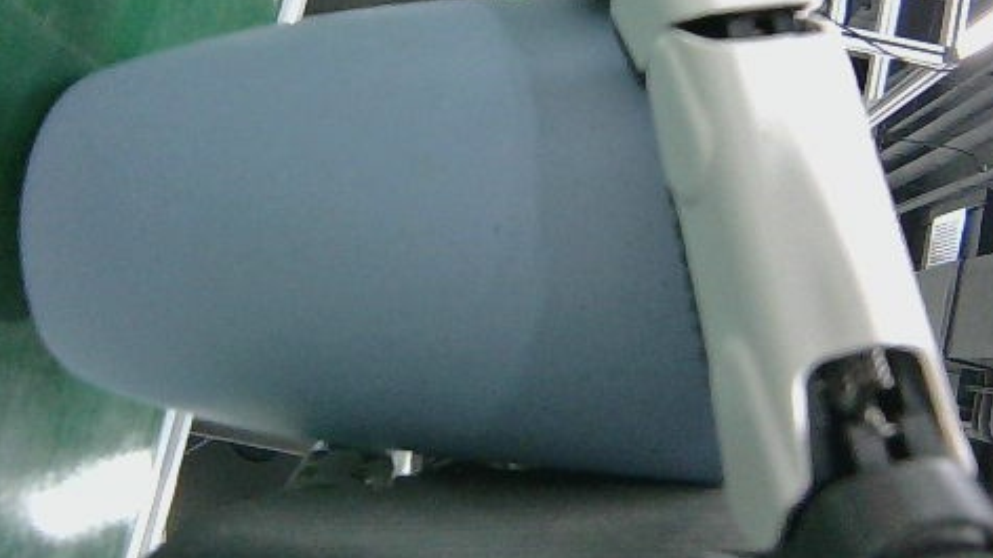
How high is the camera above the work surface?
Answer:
81 mm
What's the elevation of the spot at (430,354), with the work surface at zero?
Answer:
69 mm
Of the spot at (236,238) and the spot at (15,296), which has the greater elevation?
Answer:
the spot at (236,238)
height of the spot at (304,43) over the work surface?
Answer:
40 mm
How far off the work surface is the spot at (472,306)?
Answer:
74 mm
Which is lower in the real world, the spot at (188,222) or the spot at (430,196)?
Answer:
the spot at (188,222)
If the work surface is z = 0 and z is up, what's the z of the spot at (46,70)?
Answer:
0 mm
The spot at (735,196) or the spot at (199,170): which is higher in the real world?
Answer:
the spot at (735,196)
